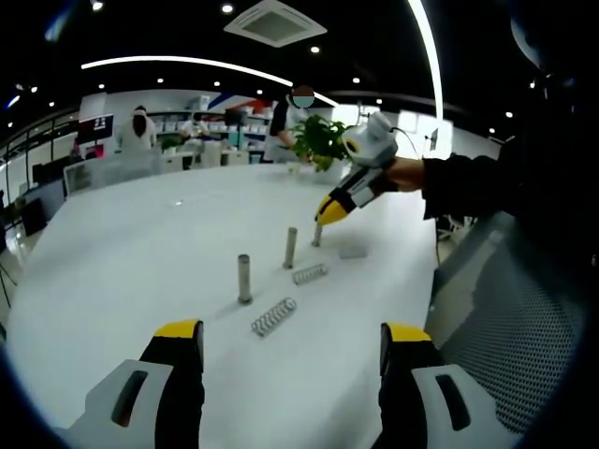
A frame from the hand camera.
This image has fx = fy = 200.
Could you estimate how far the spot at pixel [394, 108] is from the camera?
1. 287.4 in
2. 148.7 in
2.
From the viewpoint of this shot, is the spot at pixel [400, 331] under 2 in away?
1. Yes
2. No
2.
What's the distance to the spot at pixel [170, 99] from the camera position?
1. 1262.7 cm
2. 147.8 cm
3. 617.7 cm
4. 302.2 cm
4.
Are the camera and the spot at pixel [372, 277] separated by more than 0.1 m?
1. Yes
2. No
1.
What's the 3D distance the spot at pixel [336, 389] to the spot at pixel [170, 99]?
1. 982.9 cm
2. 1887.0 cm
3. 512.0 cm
3.
